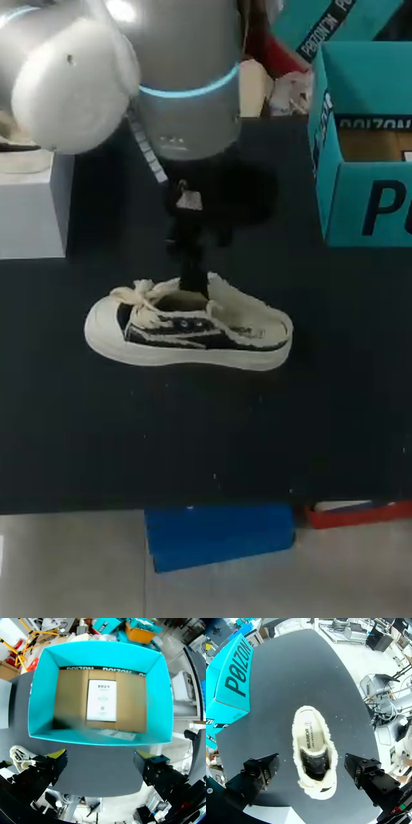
Q: Estimate the real-world distance between the white slip near x=101, y=700 and the spot at x=97, y=766. I need it in centimetres.
A: 27.7
Q: Measure how far the spot at x=79, y=662 and the spot at x=169, y=740 are from each other. I need it in centimetres.
A: 40.6
Q: The spot at x=97, y=766 — depth? I need it in centimetres.
A: 35.4
Q: does the white slip near x=101, y=700 sit further than 50 centimetres away from the lens
Write 1 for yes and 0 for no.
A: 0
Q: From where the camera sits, does the spot at x=79, y=662 lie nearer than the spot at x=70, y=649? Write 1 for yes and 0 for no.
A: 0
